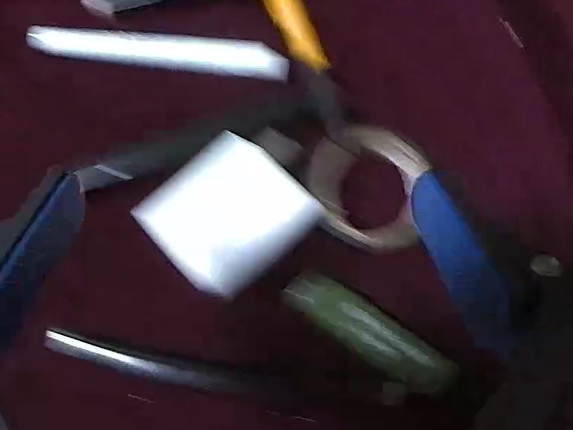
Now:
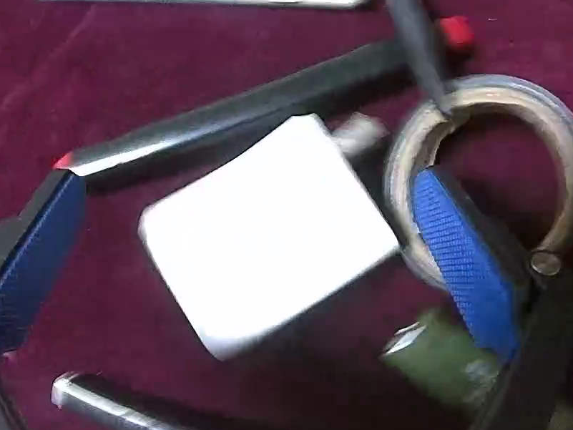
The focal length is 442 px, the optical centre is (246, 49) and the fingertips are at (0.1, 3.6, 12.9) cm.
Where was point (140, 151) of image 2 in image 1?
[120, 167]
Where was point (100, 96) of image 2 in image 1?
[79, 132]
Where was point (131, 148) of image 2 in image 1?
[113, 165]
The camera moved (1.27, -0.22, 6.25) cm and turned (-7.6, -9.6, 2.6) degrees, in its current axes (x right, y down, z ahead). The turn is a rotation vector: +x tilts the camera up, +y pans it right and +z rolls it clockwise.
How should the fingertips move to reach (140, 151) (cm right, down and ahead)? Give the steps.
In image 1: (120, 167)
Lens distortion: small
With the camera's turn undone = (120, 167) rotated by (7.6, 9.6, -2.6) degrees = (203, 107)
Shift in x = 203 - 140 = 63 px
Pixels from centre = 203 - 246 = -43 px
Depth = (focal length * move right - pixels from centre * move ahead) / shift = (442 * 1.27 - (-43) * 6.25) / 63 = (561.34 - (-268.75)) / 63 = 830.09 / 63 = 13.2 cm
Right of the camera ~ -3.3 cm
Down from the camera ~ 3.2 cm
From the fingertips = (right, down, depth) - fingertips = (-3.3, 3.2, 13.2) - (0.1, 3.6, 12.9) = (-3.4, -0.4, 0.3) cm
Would the fingertips close on that exact spot? maybe
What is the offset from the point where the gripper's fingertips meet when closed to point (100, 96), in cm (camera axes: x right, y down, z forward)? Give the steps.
In image 1: (79, 132)
Lens distortion: too large to triangulate
Depth by eye ~ 16.5 cm
Right of the camera ~ -5.7 cm
Down from the camera ~ 1.8 cm
From the fingertips = (right, down, depth) - fingertips = (-5.7, 1.8, 16.5) - (0.1, 3.6, 12.9) = (-5.8, -1.8, 3.6) cm
Would the fingertips close on that exact spot? no
